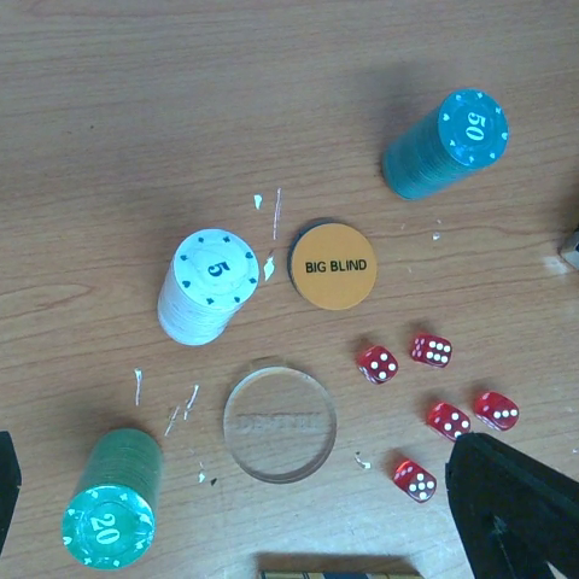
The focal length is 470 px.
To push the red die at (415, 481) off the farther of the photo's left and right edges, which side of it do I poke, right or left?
right
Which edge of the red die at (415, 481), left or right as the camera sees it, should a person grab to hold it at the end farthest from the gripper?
right
